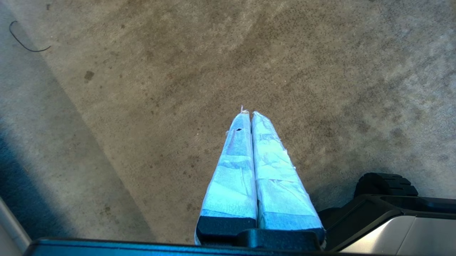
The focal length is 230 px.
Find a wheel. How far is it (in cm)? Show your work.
Location: (388, 184)
Opposite edges: (356, 185), (411, 184)
Span in the image = √((411 − 356)² + (185 − 184)²) = 55 px
Real span ≈ 11.3 cm
Depth = focal length × real span ÷ span in the image = 230 × 11.3 ÷ 55 = 47.3 cm
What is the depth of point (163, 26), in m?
0.526
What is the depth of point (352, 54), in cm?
52.9
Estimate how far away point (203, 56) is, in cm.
53.2
